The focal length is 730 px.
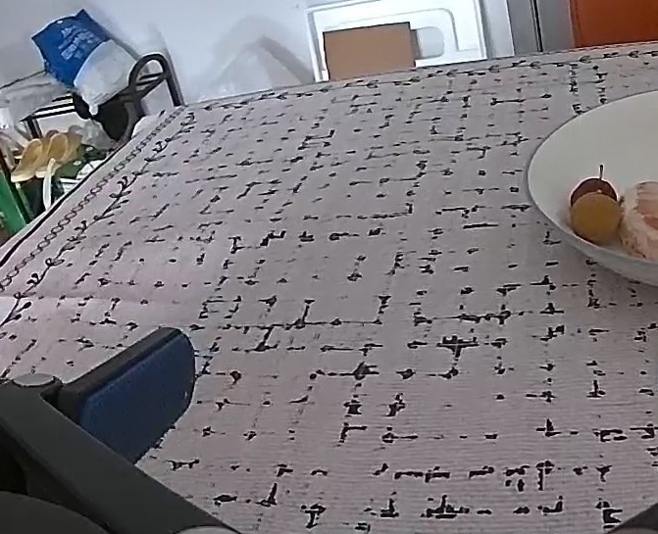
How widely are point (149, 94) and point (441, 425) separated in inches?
76.90

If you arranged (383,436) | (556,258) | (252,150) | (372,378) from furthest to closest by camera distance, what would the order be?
1. (252,150)
2. (556,258)
3. (372,378)
4. (383,436)

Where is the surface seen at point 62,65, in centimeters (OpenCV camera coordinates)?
(-77.6, -54.9, 194.6)

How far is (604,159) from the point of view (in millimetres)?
417

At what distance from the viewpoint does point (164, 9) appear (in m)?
2.025

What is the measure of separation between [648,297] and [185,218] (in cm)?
32.2

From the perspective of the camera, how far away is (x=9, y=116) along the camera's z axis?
2.094 metres

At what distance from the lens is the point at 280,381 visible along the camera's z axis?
35.9 cm

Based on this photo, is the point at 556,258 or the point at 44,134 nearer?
the point at 556,258

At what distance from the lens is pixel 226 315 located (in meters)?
0.418

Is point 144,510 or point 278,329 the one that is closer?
point 144,510

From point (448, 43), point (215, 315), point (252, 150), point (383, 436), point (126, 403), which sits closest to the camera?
point (126, 403)

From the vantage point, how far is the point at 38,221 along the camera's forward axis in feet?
1.972

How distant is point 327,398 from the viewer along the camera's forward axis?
0.339 metres

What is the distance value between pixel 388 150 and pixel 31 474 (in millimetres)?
478

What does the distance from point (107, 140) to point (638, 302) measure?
6.501 feet

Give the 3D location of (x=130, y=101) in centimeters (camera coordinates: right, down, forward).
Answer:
(-57.7, -45.9, 201.8)

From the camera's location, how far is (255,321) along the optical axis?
40.5 cm

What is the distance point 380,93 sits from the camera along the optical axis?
0.649 meters

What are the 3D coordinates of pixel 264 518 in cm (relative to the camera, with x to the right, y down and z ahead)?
(-2.8, 10.3, 28.7)

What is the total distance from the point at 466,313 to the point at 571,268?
61mm

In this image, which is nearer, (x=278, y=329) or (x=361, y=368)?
(x=361, y=368)

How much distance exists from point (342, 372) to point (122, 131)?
75.58 inches
